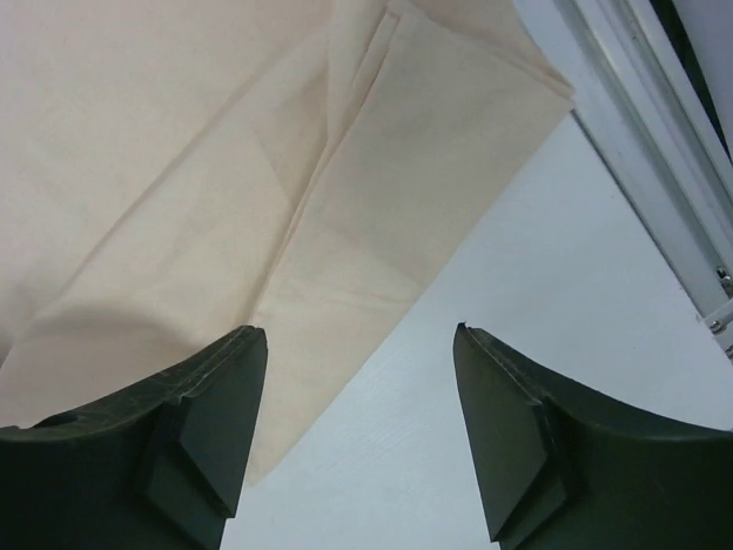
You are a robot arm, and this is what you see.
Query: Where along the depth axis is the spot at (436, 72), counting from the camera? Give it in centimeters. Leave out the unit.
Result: 23.8
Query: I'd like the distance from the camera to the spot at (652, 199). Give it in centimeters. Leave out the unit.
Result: 28.4
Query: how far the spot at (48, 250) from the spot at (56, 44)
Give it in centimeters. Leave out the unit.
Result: 11.1
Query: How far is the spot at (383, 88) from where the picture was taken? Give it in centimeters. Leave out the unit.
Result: 23.7
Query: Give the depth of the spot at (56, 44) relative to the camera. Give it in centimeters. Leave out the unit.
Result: 22.2
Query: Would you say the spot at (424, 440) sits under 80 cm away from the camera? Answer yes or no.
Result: Yes
